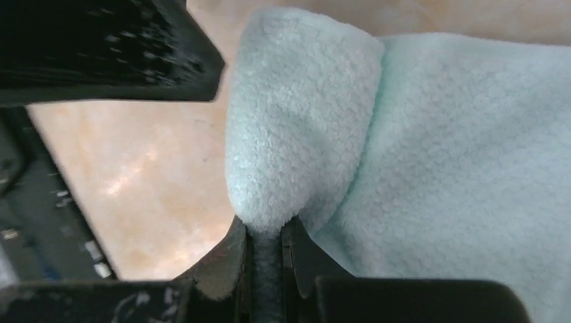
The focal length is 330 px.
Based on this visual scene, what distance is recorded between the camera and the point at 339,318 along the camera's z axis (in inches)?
1.23

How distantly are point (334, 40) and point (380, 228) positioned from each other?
7.5 centimetres

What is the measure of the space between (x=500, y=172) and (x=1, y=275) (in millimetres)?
382

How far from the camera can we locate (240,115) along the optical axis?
0.120 metres

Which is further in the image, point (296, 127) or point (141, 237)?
point (141, 237)

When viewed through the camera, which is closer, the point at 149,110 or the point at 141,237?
the point at 149,110

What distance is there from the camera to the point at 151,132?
0.640 ft

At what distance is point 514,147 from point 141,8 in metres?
0.121

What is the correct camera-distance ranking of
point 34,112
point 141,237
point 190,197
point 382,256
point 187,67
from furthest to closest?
1. point 34,112
2. point 141,237
3. point 190,197
4. point 382,256
5. point 187,67

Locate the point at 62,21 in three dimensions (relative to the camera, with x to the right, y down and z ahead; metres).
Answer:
(-0.041, -0.026, 0.060)

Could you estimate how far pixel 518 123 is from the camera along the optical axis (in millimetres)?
113

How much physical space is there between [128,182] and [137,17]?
0.548 ft

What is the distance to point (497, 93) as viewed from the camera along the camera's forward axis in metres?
0.114

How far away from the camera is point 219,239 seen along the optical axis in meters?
0.186

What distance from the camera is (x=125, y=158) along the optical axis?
0.681 feet

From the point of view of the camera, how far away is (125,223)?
0.218 m

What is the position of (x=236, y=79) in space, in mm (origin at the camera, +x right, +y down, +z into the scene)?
(-18, -30, 123)

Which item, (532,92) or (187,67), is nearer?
(187,67)

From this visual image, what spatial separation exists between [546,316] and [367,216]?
7.0cm

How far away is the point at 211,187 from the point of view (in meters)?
0.183

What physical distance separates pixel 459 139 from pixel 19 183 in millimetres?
304

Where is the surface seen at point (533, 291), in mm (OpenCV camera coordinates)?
(87, 46, 115)

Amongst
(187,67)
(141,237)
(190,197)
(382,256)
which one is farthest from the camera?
(141,237)
